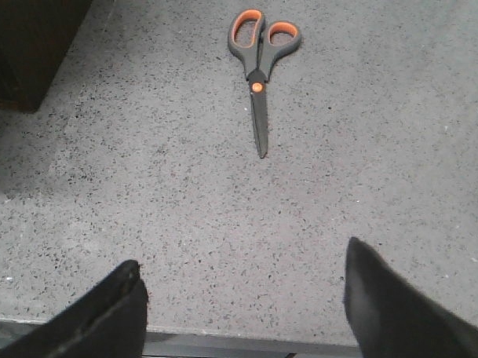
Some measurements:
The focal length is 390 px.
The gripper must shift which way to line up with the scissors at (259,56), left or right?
Right

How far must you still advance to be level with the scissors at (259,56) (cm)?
32.4 cm

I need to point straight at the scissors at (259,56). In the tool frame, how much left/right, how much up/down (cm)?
1.5 cm to the right; 4.9 cm up

